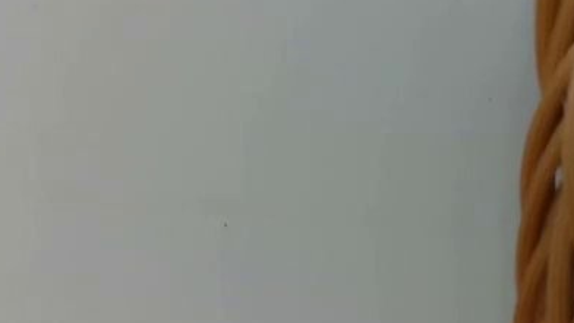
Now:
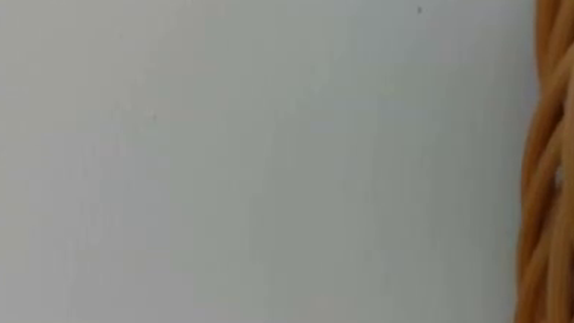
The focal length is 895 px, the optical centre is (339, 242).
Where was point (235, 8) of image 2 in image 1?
out of view
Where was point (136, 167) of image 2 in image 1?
[16, 52]
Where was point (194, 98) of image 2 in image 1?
out of view
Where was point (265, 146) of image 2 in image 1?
[135, 35]
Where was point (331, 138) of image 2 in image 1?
[196, 28]
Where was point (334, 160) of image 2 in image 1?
[202, 48]
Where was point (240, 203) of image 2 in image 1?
[117, 87]
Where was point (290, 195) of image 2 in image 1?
[164, 79]
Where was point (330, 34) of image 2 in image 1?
out of view
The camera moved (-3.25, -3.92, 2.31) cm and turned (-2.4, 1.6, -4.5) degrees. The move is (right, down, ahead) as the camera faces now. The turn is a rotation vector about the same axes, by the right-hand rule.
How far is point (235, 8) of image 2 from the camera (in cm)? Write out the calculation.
Same point in image 1: out of view, so can't triangulate
Depth by eye ≈ 16.2 cm
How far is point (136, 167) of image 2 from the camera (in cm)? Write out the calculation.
Same point in image 1: (16, 52)
Lens distortion: small
Without the rotation = (16, 52) rotated by (2.4, -1.6, 4.5) degrees = (2, -16)
Disparity in y = -16 - 167 = -183 px
Pixels from centre = -16 - 242 = -258 px
Depth = (focal length × move down - pixels from centre × move ahead) / disparity = (895 × (-3.92) - (-258) × 2.31) / (-183) = (-3508.4 - (-595.98)) / (-183) = -2912.42 / (-183) = 15.9 cm
